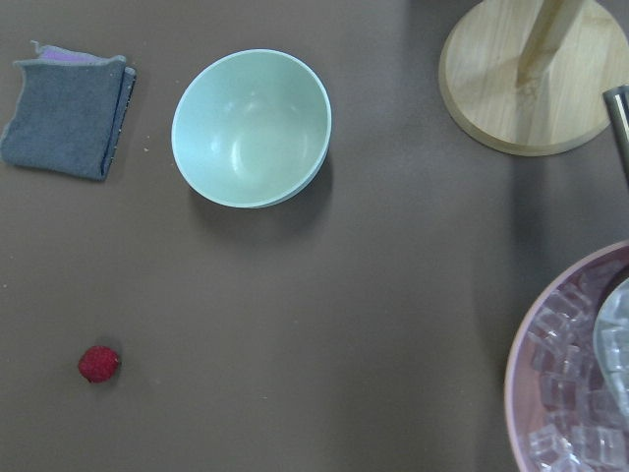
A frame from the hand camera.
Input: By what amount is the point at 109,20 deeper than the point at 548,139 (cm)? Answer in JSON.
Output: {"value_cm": 12.0}
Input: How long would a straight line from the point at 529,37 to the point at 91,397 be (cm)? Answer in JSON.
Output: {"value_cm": 47.6}
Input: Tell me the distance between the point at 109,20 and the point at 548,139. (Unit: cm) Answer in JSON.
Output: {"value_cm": 45.1}
